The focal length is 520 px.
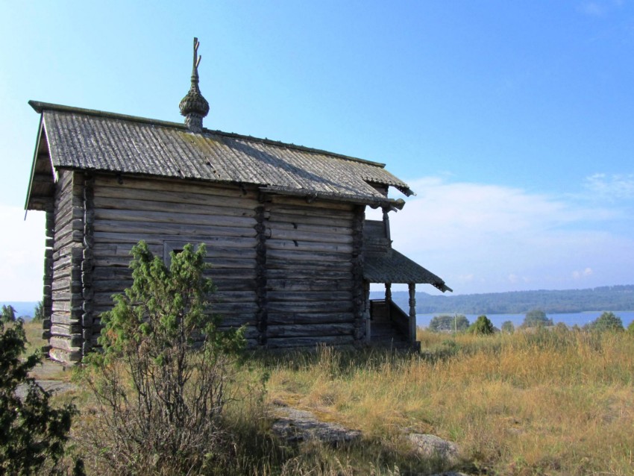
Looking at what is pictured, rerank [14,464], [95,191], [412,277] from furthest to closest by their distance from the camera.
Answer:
1. [412,277]
2. [95,191]
3. [14,464]

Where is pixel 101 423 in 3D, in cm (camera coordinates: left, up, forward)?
(197, -169, 478)

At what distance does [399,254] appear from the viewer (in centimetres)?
1709

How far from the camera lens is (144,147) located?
12.0 metres

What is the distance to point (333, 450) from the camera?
5.70 m

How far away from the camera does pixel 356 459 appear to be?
5.45m

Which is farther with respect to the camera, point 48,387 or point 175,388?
point 48,387

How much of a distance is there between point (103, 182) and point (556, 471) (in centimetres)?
935

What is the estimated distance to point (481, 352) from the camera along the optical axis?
1177 centimetres

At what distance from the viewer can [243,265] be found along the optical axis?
1213 cm

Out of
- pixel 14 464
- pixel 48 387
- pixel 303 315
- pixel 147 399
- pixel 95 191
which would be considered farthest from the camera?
pixel 303 315

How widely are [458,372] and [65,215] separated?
9.43 meters

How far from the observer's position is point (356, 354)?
1264 centimetres

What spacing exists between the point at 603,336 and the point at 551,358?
386 cm

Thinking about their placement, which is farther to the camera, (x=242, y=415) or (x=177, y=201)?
(x=177, y=201)

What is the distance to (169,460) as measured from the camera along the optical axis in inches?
184

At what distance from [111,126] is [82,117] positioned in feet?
2.31

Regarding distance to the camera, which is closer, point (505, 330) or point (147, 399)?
point (147, 399)

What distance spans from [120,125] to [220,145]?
2.55 meters

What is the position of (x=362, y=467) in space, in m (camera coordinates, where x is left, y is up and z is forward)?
(-0.46, -2.31, 5.27)

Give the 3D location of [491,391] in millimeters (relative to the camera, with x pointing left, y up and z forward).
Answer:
(-2731, -2404, 8219)

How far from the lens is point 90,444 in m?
4.73

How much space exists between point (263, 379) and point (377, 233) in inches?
443
